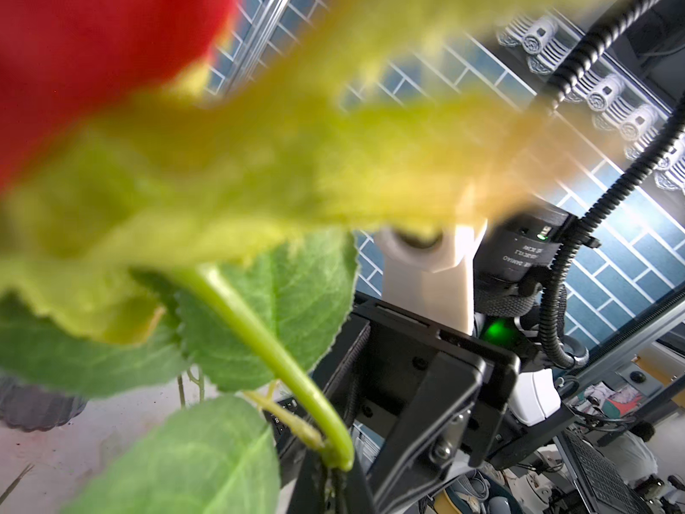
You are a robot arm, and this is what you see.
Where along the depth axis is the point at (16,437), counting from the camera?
33.8cm
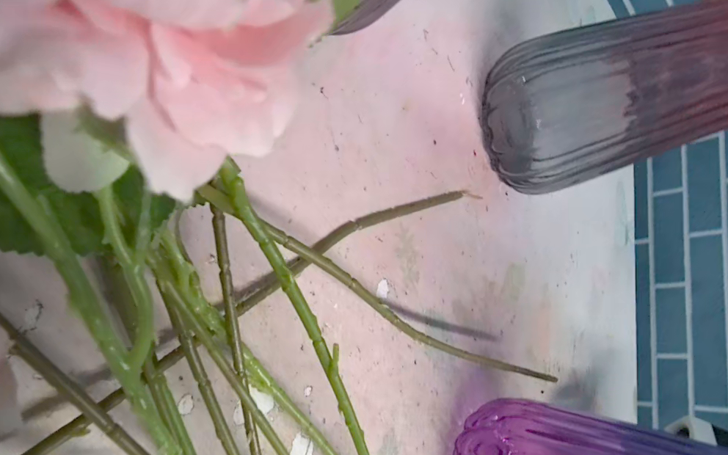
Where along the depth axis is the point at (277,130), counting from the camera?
8.8cm
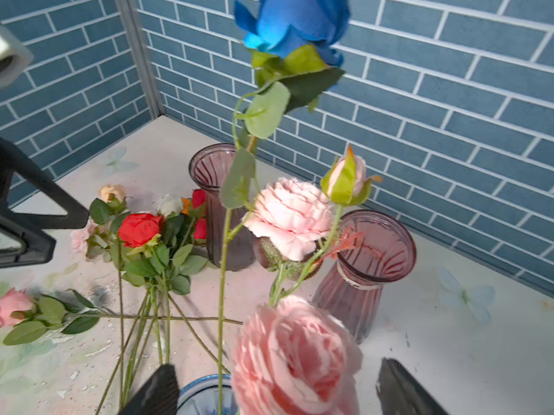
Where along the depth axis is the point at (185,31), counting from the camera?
69.4cm
